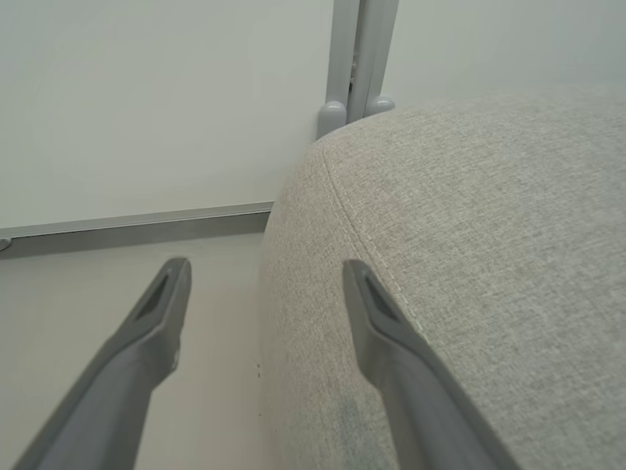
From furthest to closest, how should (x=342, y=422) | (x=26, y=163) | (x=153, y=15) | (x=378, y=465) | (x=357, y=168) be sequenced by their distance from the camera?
1. (x=26, y=163)
2. (x=153, y=15)
3. (x=357, y=168)
4. (x=342, y=422)
5. (x=378, y=465)

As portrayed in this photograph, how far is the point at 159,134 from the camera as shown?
1.714 ft

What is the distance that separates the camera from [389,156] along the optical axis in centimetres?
23.0

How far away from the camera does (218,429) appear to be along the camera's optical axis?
0.427 meters

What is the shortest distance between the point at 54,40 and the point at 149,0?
0.124m

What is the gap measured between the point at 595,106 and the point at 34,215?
671 millimetres

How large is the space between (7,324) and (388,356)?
65.4cm

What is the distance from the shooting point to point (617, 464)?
0.338 ft

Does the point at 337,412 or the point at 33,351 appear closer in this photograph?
the point at 337,412

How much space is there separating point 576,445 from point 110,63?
0.546 metres

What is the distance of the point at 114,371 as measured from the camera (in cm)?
6.6

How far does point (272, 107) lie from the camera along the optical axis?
54.4 cm

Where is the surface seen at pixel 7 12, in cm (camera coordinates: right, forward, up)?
(-34.2, 39.2, 25.4)

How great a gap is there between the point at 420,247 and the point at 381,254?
17mm

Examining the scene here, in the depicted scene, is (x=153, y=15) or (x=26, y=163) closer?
(x=153, y=15)

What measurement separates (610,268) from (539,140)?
9.4 centimetres

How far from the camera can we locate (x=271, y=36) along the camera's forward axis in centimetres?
48.9

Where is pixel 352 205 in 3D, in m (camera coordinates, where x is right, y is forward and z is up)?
(0.021, 0.212, 0.015)

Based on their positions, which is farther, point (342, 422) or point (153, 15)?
point (153, 15)

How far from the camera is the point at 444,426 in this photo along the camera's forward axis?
0.206 feet

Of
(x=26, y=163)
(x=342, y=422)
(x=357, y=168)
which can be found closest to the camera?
(x=342, y=422)

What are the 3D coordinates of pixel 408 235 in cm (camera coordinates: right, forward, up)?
(4.2, 18.1, 0.0)

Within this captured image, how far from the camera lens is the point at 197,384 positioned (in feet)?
1.537
